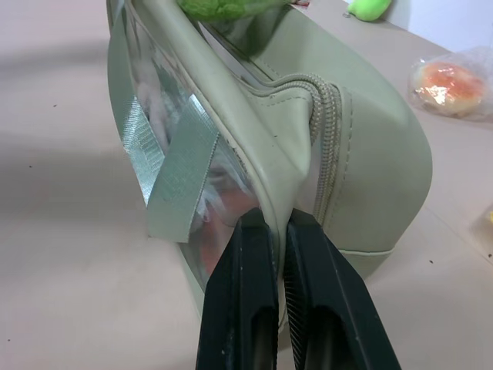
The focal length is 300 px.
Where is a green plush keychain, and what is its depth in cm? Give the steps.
Pixel: (367, 11)
Opposite edges: (348, 10), (384, 10)
Span in pixels = 384 - 348 = 36 px
True span ≈ 7.6 cm
Depth = focal length * true span / span in pixels = 300 * 7.6 / 36 = 63.3 cm
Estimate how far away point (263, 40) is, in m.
0.140
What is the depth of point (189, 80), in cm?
10.1
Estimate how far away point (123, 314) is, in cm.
18.7
